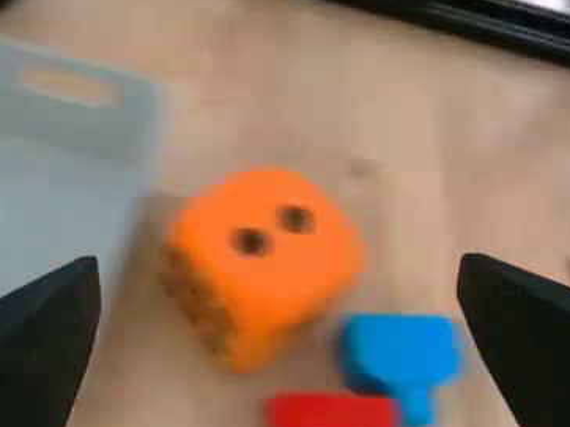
Question: To place the blue block @ [399, 349] at the orange block @ [265, 241], which direction across the image would it travel, left or right?
A: right
B: left
Answer: B

Question: With this view, which vertical direction should the gripper go to avoid bumping into the blue block @ [399, 349]?
A: up
B: down
Answer: A

Question: In the image, to move the blue block @ [399, 349] to the orange block @ [265, 241], is the direction down or up?
A: up
B: down
Answer: A

